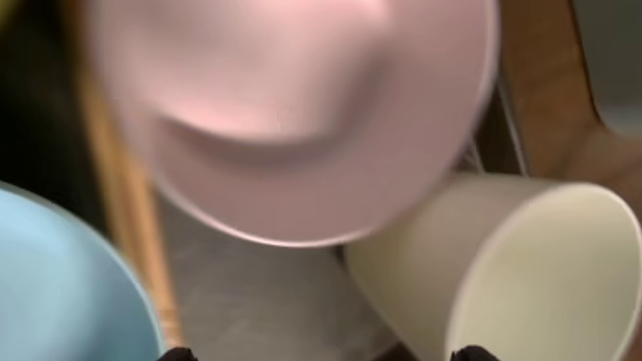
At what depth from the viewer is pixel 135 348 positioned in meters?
0.175

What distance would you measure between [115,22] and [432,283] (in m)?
0.123

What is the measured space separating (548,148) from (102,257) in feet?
0.665

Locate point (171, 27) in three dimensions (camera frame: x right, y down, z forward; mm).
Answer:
(-48, -49, 173)

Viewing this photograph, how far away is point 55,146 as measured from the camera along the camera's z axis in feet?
0.546

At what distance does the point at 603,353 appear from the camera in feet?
0.579

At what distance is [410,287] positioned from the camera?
0.525 feet

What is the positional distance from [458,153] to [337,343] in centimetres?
10.2

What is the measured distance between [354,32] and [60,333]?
14.6 centimetres

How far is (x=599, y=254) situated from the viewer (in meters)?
0.173

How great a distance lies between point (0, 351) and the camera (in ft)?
0.559

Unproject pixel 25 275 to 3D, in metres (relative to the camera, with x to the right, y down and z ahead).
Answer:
(-0.094, 0.030, 0.169)

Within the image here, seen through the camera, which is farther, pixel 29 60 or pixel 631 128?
pixel 631 128

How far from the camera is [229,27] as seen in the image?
0.593 ft

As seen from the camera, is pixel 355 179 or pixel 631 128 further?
pixel 631 128

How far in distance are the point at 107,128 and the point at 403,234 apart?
10.0 cm

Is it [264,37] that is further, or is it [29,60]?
[264,37]

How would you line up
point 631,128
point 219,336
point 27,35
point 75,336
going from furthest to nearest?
point 631,128 → point 219,336 → point 75,336 → point 27,35

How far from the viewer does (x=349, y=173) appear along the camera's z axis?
18.7cm

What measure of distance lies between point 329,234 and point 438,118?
0.055m

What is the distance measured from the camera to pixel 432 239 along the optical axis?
0.517ft

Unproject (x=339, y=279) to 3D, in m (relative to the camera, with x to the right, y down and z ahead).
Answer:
(0.007, 0.040, 0.220)

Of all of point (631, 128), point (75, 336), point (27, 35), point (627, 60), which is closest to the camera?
point (27, 35)
